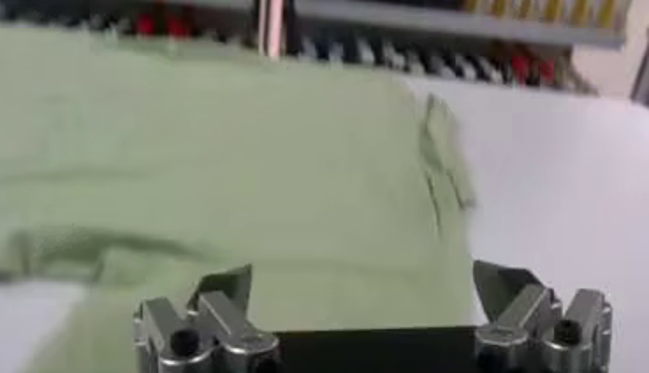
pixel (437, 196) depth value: 42.4 centimetres
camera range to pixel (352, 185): 42.7 centimetres
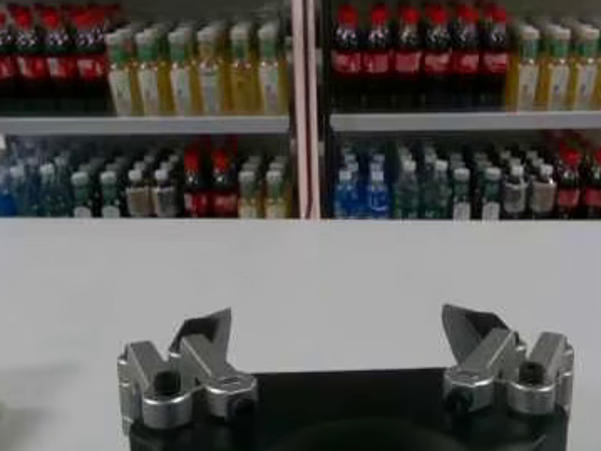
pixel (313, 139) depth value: 124.9 centimetres
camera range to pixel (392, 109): 131.7 centimetres
